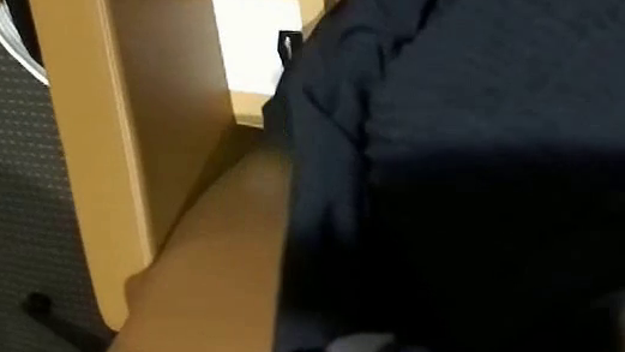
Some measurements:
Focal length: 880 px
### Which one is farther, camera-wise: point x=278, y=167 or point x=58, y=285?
point x=58, y=285

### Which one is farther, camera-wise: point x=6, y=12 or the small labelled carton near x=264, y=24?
point x=6, y=12

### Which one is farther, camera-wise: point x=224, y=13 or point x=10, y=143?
point x=10, y=143

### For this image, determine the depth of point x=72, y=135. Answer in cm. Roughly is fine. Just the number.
99

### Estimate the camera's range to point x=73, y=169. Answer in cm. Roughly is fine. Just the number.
101

